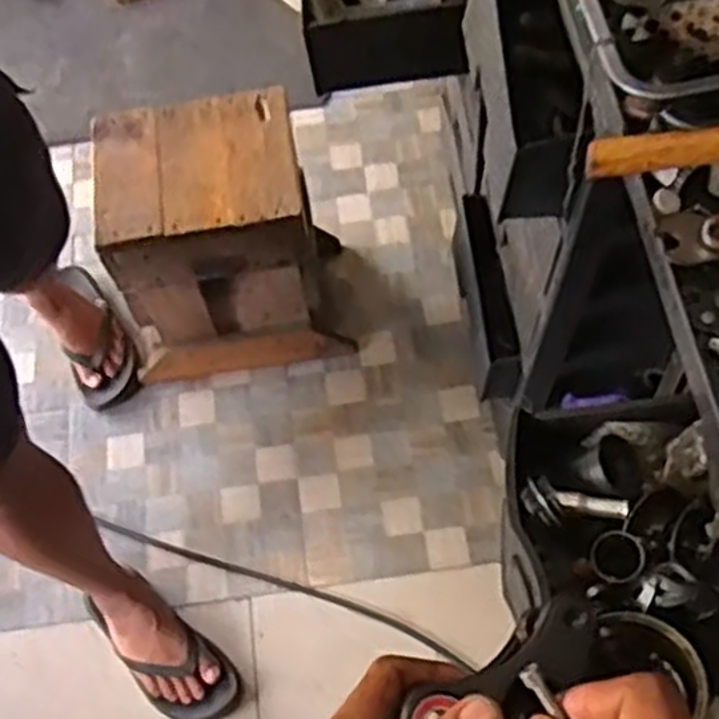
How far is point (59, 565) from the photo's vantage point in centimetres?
124.4

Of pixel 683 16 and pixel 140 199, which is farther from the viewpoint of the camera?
pixel 140 199

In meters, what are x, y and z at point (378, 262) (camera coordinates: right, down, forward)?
(0.037, -0.180, 1.788)

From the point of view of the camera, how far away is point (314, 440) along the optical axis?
161.2 cm

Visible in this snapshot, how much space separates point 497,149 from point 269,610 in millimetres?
808

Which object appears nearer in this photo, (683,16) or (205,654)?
(683,16)

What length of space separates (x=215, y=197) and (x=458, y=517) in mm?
631

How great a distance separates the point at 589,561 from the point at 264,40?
1.79m

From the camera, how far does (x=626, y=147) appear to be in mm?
716

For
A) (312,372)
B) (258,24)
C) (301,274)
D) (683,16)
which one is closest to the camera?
(683,16)

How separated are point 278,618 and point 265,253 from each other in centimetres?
56.8

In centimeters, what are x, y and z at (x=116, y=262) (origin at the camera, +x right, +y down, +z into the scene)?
(-35.1, -13.7, 136.5)

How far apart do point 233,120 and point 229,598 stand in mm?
743

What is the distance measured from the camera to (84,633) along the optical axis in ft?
4.83

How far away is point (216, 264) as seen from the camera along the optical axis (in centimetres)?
140.7

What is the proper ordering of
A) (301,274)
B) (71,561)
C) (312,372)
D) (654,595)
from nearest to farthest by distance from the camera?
(654,595), (71,561), (301,274), (312,372)

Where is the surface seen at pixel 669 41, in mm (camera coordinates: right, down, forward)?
(236, -240, 735)

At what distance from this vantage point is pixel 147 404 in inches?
65.56

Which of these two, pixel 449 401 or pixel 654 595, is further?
pixel 449 401

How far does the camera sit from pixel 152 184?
139.2 cm

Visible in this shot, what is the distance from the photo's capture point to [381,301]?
69.27 inches

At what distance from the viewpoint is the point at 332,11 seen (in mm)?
1365

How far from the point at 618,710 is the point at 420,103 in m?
1.83
